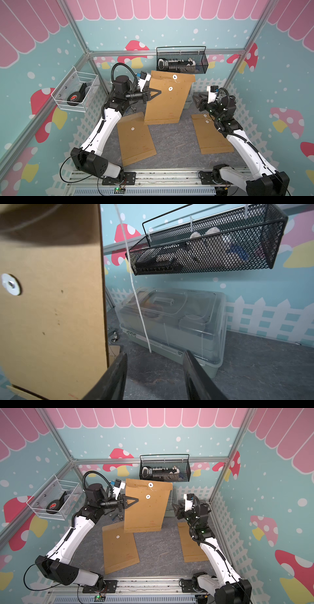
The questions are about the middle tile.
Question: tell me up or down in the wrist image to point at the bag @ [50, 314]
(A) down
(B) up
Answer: (B) up

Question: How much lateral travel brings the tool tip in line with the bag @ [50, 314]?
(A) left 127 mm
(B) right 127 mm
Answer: (A) left 127 mm

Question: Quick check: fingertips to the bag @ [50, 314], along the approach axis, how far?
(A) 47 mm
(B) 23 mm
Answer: (A) 47 mm

